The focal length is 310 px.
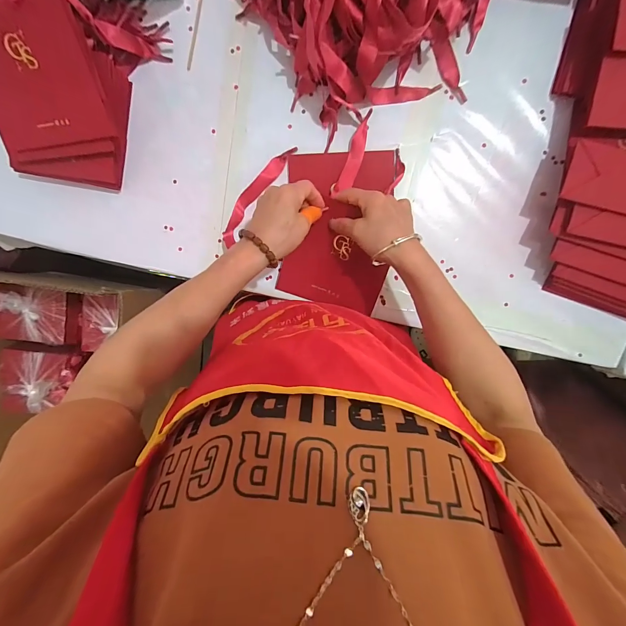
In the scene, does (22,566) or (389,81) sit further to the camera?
(389,81)

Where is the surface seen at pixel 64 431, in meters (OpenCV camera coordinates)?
(-0.172, 0.082, 0.218)

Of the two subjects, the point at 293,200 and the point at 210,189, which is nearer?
the point at 293,200

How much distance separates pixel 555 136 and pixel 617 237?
0.149 meters

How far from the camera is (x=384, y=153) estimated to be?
41.3cm

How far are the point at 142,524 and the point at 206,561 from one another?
0.045m

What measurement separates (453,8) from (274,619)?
1.699 feet

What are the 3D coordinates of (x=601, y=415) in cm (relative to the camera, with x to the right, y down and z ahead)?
(49.4, 17.5, 54.0)

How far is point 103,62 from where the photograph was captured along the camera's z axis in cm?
36.6

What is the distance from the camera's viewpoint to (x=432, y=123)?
406mm

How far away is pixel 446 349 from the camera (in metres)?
0.317

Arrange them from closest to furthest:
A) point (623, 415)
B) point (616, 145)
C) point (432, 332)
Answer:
point (432, 332), point (616, 145), point (623, 415)

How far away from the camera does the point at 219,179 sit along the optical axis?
16.97 inches

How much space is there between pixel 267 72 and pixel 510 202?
360mm

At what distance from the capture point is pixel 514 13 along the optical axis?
1.272ft

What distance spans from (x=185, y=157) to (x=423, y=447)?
0.451 m

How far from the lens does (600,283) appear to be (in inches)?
15.88

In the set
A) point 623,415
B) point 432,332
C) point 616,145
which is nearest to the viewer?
point 432,332

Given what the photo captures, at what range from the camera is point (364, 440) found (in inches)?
6.71

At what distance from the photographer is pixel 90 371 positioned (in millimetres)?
278

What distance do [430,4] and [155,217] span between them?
1.313 ft

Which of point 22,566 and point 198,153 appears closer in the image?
point 22,566

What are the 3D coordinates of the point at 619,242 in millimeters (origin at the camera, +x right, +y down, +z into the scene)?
(366, -84, 375)
